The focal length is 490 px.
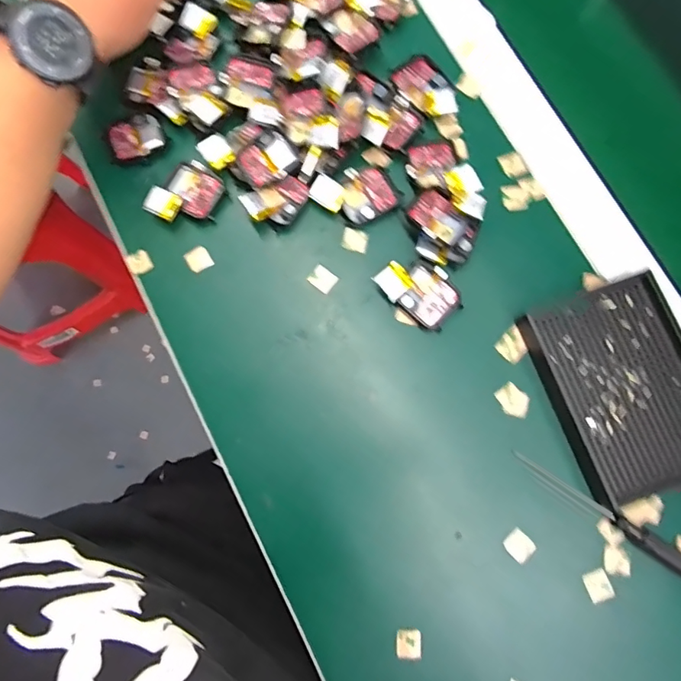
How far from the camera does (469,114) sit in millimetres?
382

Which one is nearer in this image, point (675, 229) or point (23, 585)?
point (23, 585)

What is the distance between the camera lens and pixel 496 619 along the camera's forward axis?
0.32 meters

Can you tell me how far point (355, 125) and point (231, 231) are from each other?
119mm

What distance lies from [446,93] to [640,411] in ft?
0.86

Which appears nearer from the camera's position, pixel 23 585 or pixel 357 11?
pixel 23 585

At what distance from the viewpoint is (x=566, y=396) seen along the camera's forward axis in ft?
1.08

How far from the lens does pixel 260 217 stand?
0.36 metres

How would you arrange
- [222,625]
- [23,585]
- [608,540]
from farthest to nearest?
[608,540] > [222,625] > [23,585]

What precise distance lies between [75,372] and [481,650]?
3.385 feet

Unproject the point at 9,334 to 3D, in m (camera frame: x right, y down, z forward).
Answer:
(-0.639, -0.013, 0.955)

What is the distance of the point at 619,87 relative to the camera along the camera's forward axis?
123.7cm

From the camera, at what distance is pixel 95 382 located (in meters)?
1.09

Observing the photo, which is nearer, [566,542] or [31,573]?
[31,573]

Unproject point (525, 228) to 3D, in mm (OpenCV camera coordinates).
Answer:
(137, -83, 366)

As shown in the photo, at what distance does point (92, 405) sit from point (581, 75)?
144.3 cm

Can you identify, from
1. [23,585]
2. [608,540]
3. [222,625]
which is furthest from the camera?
[608,540]

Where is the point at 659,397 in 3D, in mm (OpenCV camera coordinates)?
(211, 38, 327)

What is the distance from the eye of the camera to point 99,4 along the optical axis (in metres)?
0.31

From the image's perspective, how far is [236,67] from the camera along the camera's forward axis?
14.59 inches

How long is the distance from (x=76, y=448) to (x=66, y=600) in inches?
39.32

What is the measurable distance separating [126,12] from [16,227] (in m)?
0.16

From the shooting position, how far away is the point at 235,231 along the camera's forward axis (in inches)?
14.57
